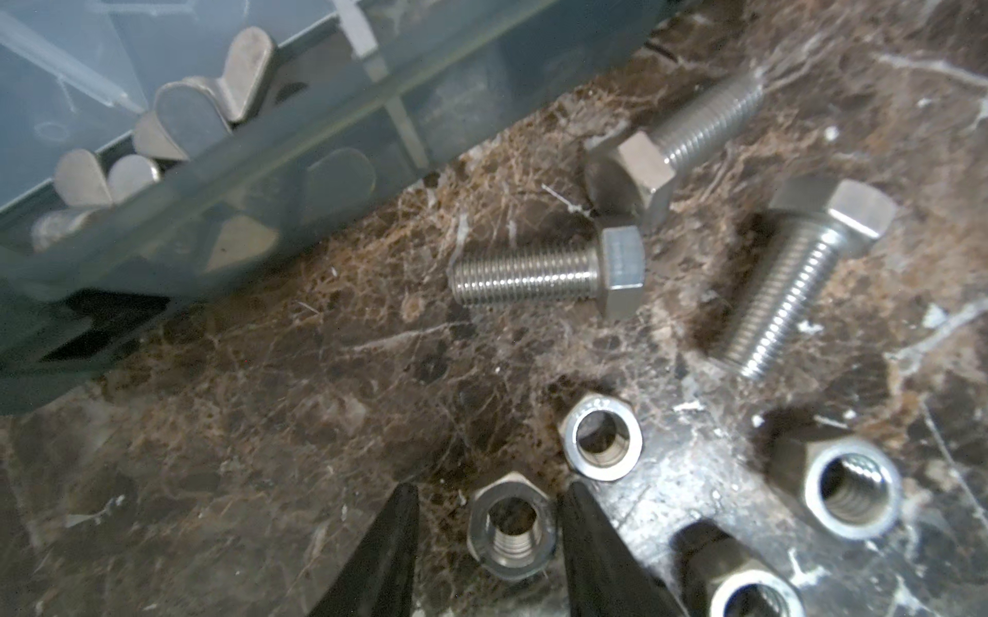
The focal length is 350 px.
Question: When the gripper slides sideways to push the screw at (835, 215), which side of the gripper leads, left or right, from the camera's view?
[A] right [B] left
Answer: A

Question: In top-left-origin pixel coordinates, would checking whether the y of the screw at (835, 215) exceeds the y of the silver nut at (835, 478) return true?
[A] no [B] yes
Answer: A

